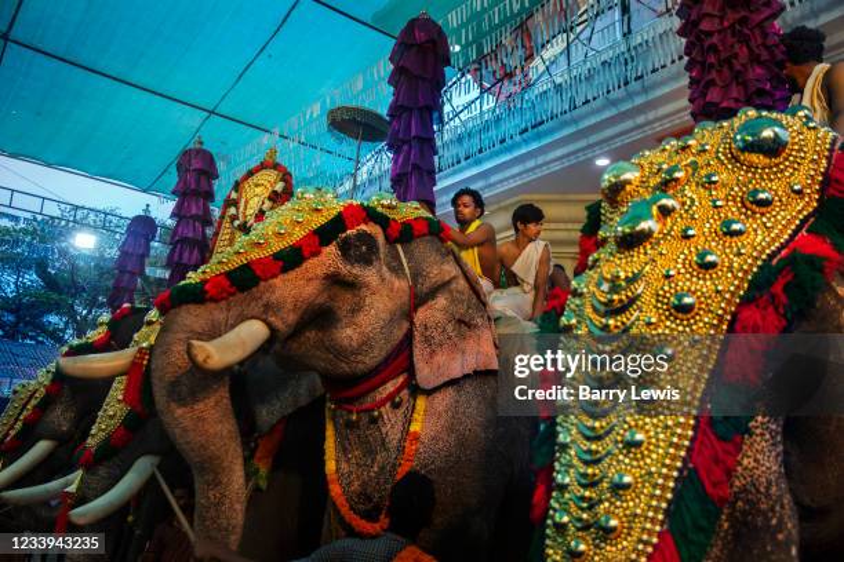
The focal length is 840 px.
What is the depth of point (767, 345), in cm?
260.6
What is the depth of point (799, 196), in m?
2.752
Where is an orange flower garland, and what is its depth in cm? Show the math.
Pixel: (400, 473)
Edges: (341, 515), (421, 393)
Apparent size = √((421 - 341)² + (515 - 393)²) = 146 px
Physical size ≈ 72.0 cm
Depth = focal length × physical size / apparent size = 840 × 72.0 / 146 = 414.2 cm
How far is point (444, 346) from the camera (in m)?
4.368
